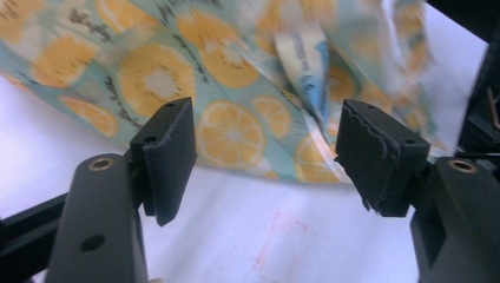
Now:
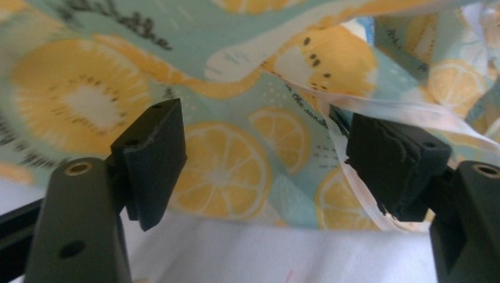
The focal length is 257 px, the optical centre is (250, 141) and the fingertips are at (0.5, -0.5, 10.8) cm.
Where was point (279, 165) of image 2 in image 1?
[271, 133]
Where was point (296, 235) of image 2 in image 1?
[282, 183]
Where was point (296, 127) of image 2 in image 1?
[281, 109]
